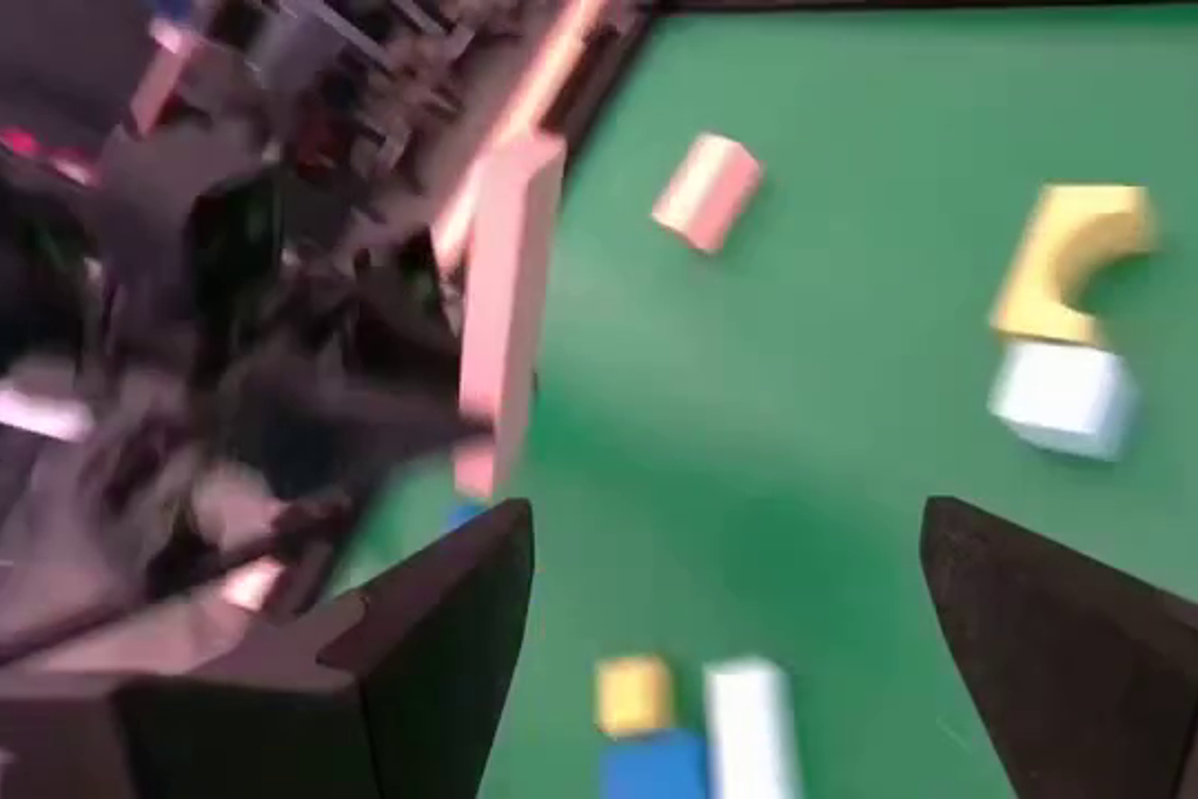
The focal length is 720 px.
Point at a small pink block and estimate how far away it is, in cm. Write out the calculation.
Position in the image: (704, 189)
Edges: (681, 236), (738, 143)
Size in the image = sqrt((738 - 681)**2 + (236 - 143)**2) = 109 px
Real size ~ 6.2 cm
Distance = focal length * real size / size in the image = 720 * 6.2 / 109 = 41.0 cm
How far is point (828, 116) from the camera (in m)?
0.407
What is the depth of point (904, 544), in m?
0.287
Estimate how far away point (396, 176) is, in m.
3.264
